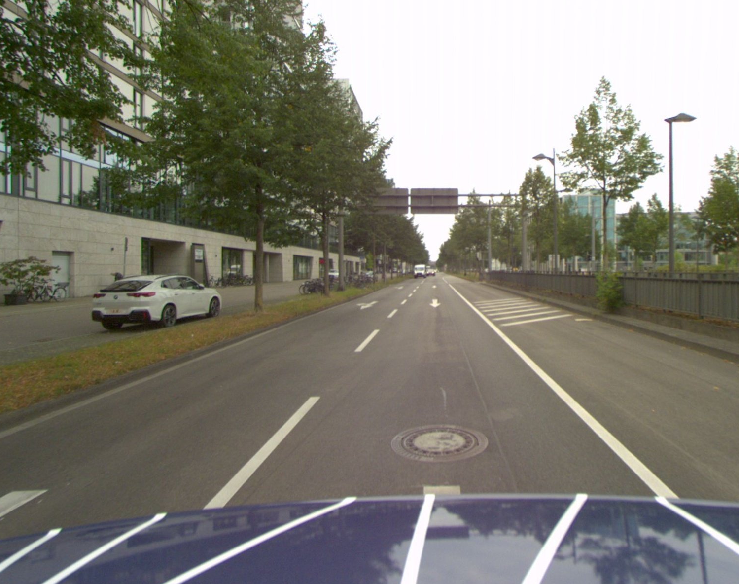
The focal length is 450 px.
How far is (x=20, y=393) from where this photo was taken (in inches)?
271

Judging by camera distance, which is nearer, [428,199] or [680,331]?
[680,331]

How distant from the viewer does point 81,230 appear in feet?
86.5

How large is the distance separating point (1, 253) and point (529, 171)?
25.4 meters

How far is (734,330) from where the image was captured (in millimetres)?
7251

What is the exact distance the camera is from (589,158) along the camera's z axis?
14.8 metres

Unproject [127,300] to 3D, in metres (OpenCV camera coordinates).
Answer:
(-6.35, 0.20, 13.21)

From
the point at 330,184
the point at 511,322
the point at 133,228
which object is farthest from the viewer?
the point at 133,228

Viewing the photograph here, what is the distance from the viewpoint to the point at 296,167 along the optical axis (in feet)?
52.5

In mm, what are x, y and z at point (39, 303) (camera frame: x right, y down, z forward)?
(-14496, 432, 22485)

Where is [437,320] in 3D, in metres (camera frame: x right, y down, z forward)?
(2.18, 0.87, 13.68)

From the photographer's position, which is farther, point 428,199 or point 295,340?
point 428,199

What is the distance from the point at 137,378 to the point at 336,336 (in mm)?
4869

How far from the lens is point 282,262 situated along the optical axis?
58.4 m

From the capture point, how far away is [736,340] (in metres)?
6.83

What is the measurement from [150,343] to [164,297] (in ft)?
10.4

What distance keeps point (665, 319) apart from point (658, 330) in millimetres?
282

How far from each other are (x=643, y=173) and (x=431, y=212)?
1769 centimetres

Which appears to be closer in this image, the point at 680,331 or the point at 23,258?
the point at 680,331

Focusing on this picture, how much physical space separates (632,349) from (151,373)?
8.45 meters

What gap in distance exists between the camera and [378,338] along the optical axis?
1099 centimetres

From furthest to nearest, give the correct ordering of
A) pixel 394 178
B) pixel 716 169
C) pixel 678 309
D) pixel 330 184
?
pixel 394 178, pixel 716 169, pixel 330 184, pixel 678 309

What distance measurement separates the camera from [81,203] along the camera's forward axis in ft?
87.2
